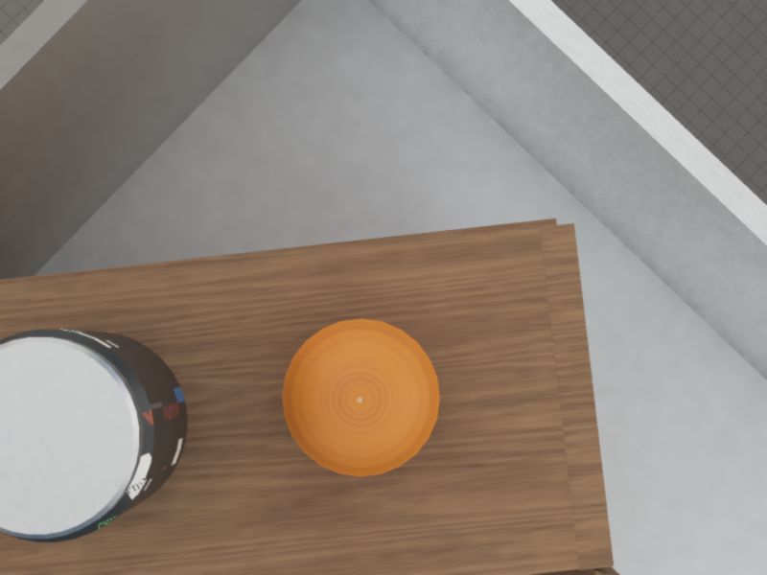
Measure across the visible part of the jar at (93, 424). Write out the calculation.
Real span ≈ 8.5 cm
Endpoints: (93, 332), (93, 530)
Apparent span = 530 - 332 = 198 px
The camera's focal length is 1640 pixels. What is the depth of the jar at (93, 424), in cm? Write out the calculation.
Depth = focal length · real span / apparent span = 1640 · 8.5 / 198 = 70.4 cm
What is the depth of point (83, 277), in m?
0.816
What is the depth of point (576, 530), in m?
0.811
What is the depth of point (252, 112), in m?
1.590
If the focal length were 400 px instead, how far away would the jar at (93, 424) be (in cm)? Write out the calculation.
Depth = focal length · real span / apparent span = 400 · 8.5 / 198 = 17.2 cm
